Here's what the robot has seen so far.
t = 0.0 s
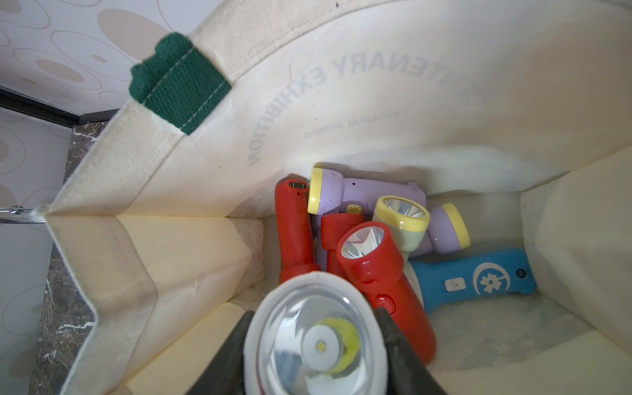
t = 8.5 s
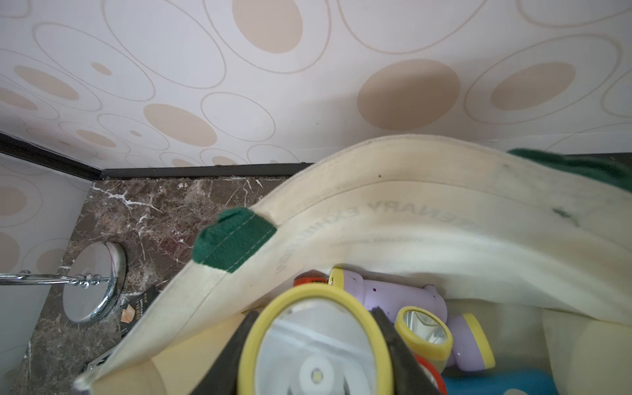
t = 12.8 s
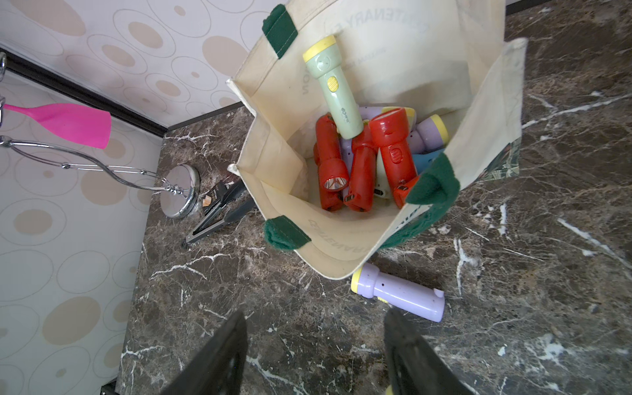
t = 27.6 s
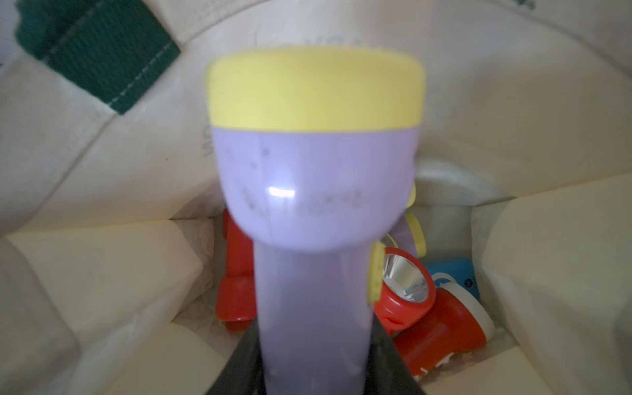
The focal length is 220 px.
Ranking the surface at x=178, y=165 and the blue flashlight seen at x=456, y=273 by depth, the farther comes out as the blue flashlight seen at x=456, y=273.
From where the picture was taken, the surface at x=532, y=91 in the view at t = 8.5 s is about 8.4 inches away.
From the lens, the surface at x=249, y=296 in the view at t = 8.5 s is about 7.5 inches away.
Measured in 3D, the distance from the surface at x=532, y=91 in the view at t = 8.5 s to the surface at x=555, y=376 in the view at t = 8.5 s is 9.2 inches.
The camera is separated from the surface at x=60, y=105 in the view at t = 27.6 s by 3.2 inches.
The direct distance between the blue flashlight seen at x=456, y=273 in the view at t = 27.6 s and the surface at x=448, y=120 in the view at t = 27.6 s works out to 6.0 inches.
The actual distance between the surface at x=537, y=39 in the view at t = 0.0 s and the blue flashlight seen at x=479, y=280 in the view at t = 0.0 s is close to 7.2 inches.
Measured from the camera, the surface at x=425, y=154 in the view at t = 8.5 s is 4.3 inches away.
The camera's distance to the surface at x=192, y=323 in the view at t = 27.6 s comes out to 8.3 inches.
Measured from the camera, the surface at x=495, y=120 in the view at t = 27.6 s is 4.7 inches away.
